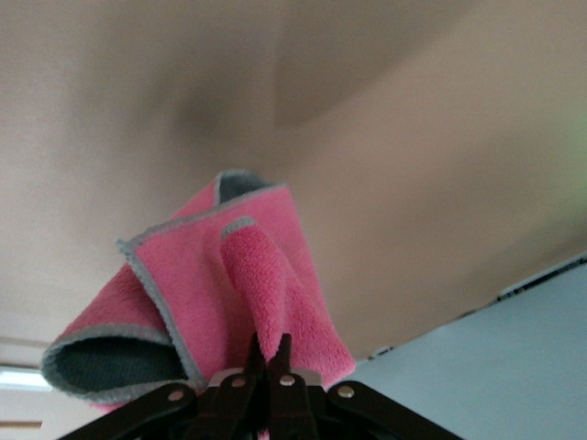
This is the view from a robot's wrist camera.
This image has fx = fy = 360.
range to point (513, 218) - 503 millimeters.
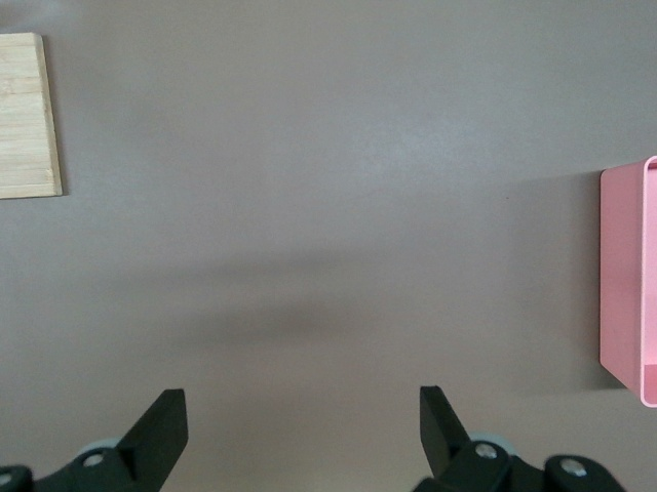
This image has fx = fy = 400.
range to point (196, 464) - 671 millimeters.
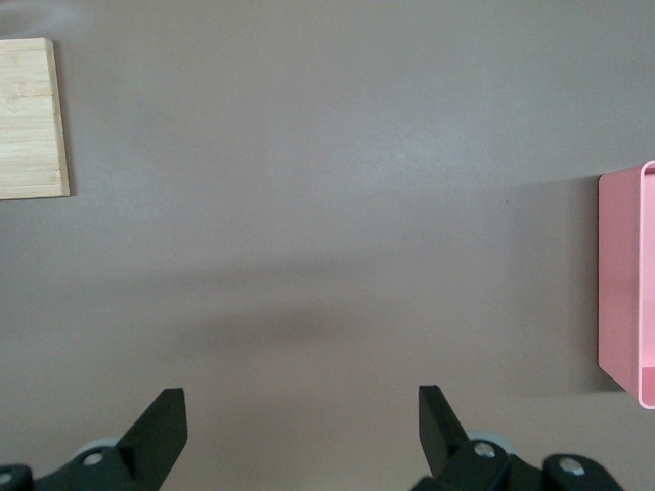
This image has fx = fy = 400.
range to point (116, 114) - 615 millimeters.
